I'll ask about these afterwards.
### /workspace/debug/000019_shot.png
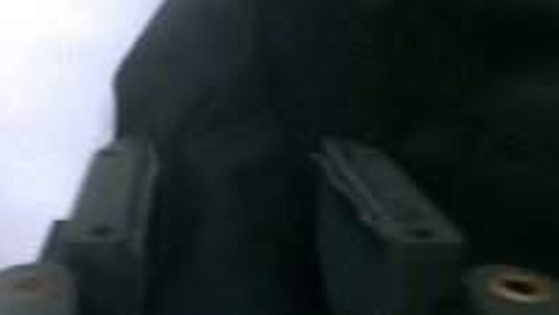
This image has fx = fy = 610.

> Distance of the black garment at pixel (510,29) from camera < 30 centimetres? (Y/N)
Y
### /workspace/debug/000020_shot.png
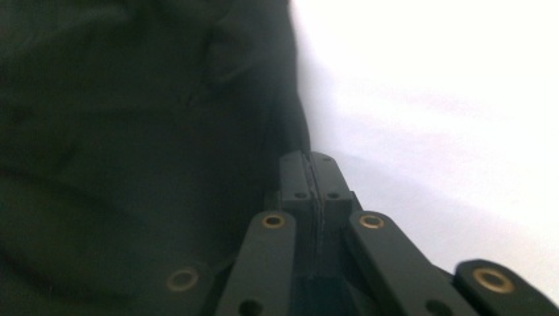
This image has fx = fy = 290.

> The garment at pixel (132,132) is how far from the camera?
About 17.3 centimetres
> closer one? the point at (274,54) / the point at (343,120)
The point at (343,120)
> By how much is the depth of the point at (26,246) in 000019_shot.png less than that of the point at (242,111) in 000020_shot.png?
4.2 centimetres
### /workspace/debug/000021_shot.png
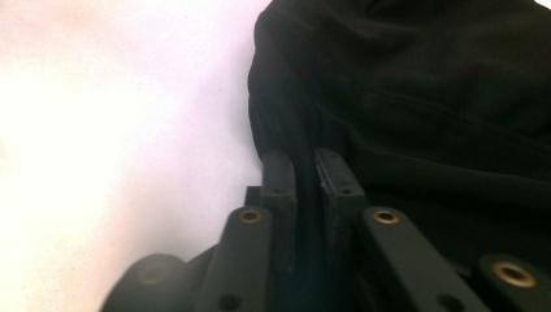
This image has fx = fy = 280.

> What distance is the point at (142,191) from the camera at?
About 11.2 centimetres
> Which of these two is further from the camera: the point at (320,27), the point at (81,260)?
The point at (320,27)
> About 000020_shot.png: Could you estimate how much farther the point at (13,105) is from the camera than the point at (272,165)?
About 4.0 centimetres
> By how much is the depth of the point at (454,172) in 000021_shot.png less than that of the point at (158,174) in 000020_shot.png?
5.5 centimetres
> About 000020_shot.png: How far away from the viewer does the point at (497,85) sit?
About 14.0 centimetres
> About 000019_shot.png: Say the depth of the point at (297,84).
About 13.5 centimetres
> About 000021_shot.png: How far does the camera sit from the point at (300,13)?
About 13.9 centimetres
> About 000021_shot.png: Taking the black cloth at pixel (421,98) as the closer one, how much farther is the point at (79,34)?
About 2.8 centimetres
